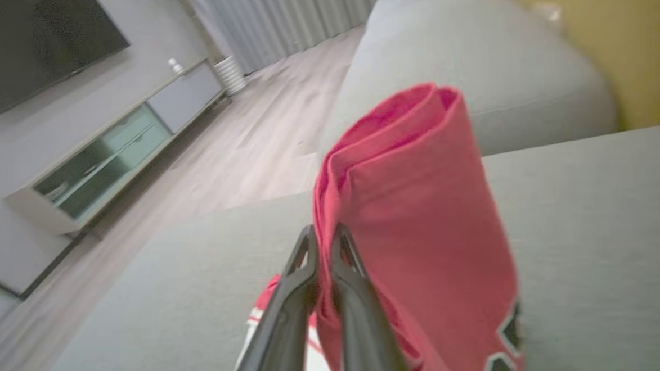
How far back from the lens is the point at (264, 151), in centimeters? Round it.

The depth is 168 cm.

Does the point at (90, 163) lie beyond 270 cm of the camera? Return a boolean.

False

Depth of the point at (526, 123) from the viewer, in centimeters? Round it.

Close to 49 cm.

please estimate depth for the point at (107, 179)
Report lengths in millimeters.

The point at (107, 179) sits about 1840 mm away.

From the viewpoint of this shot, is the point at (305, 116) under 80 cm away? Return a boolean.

False

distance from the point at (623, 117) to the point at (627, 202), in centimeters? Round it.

Around 34 cm.

